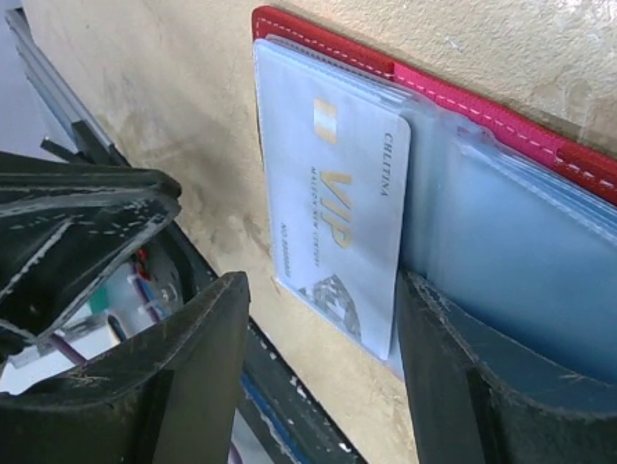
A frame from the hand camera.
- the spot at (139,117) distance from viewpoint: 31.7 cm.
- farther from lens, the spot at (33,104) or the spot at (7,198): The spot at (33,104).
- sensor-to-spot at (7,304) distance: 20.3 cm.
